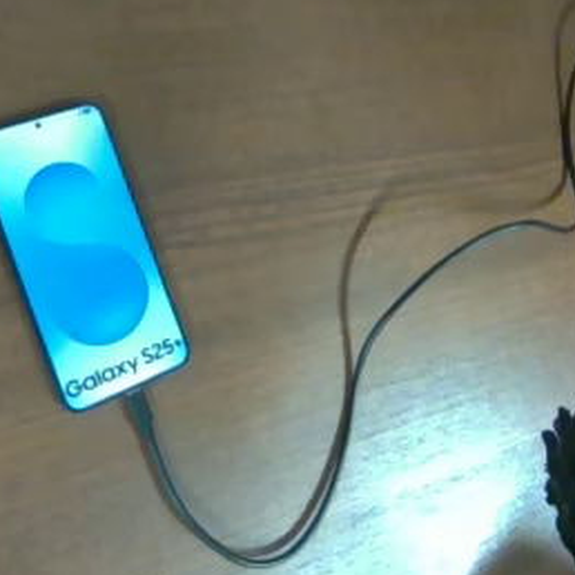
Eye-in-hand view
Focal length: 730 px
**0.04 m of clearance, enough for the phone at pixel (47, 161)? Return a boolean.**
false

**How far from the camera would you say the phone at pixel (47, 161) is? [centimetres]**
~39.8 cm

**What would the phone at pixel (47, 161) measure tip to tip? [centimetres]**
~15.8 cm

